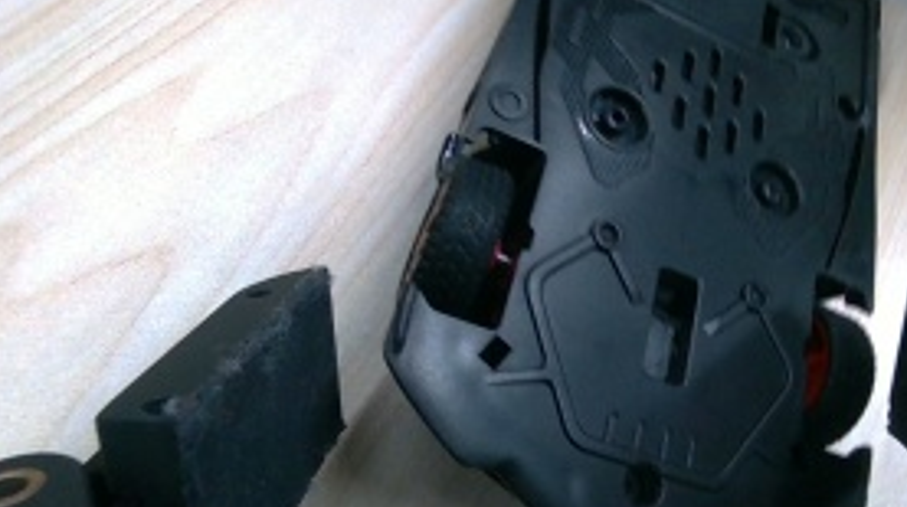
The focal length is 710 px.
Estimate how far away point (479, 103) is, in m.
0.080
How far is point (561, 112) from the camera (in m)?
0.083
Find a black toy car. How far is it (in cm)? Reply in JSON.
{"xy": [633, 367], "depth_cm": 7.6}
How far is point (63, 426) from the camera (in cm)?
10.1
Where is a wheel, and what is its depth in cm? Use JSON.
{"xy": [463, 227], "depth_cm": 7.7}
